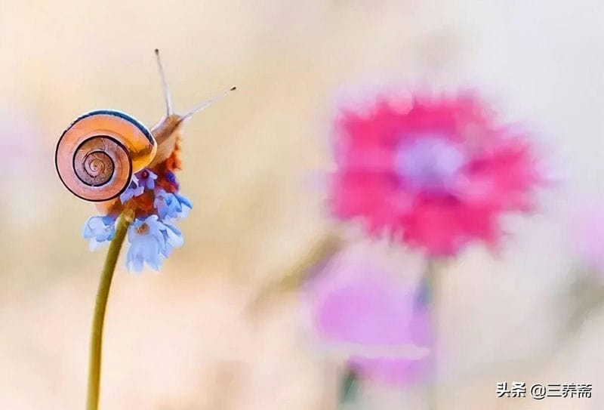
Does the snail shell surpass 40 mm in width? No.
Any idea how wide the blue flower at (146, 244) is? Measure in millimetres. 8
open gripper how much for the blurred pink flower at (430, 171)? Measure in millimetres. 39
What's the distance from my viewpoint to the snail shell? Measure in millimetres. 176
